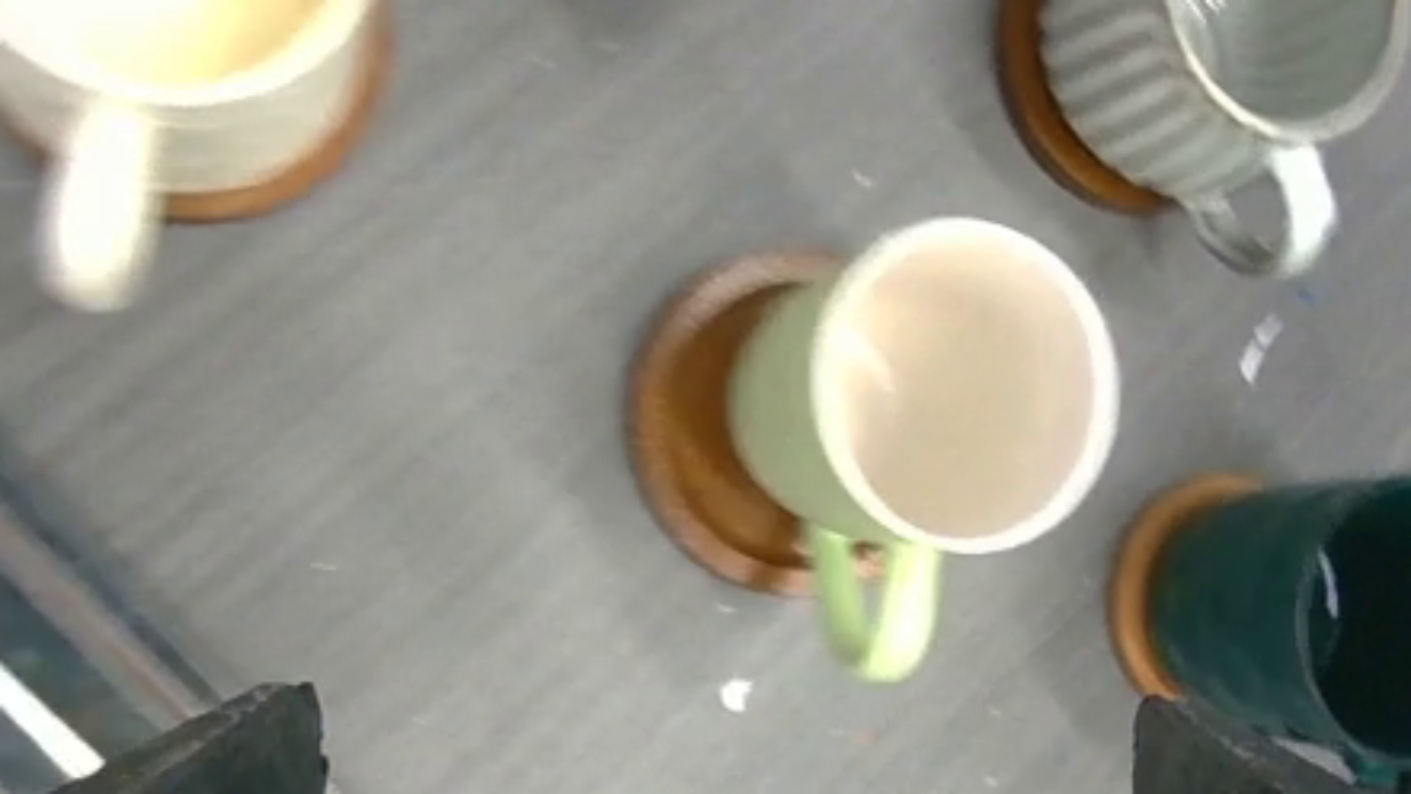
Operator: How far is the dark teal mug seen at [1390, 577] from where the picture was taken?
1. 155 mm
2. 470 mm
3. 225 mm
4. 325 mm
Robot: 2. 470 mm
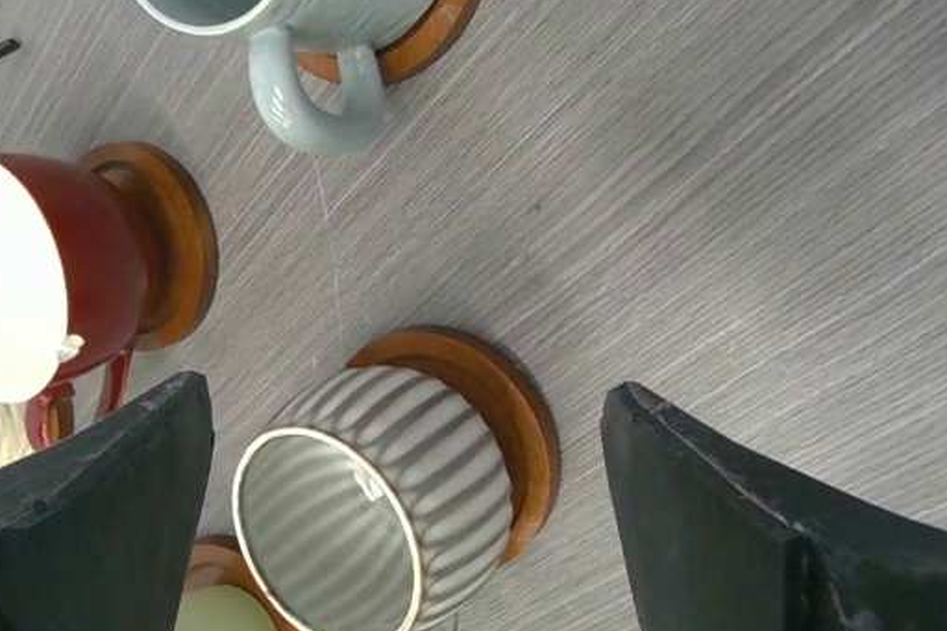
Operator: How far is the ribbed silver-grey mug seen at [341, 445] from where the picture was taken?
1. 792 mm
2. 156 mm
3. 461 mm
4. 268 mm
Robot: 4. 268 mm
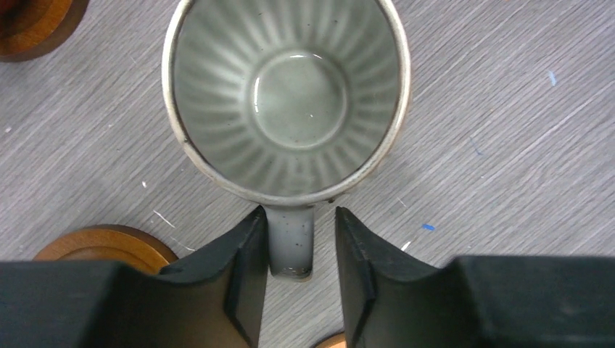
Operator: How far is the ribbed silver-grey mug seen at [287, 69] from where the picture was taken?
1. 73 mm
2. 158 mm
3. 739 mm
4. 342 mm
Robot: 2. 158 mm
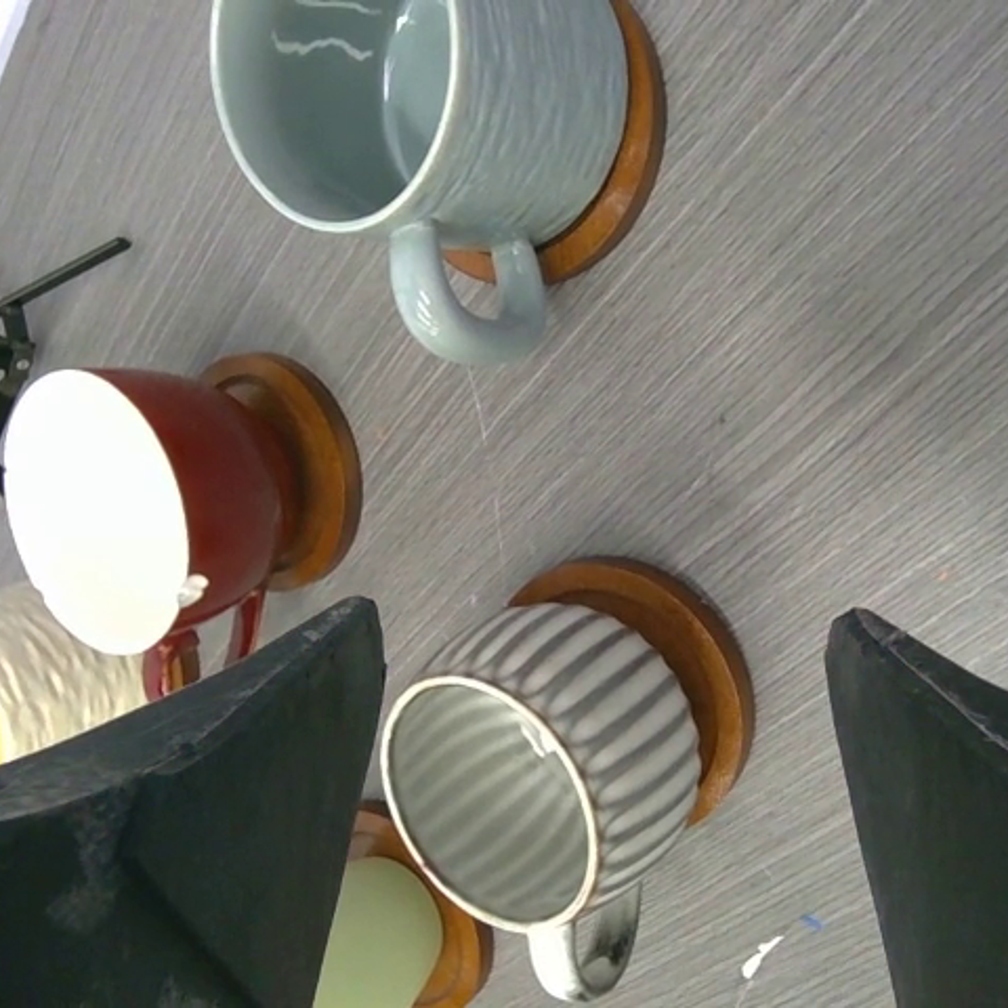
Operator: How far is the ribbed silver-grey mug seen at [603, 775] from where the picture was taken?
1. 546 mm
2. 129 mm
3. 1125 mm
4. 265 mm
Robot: 4. 265 mm
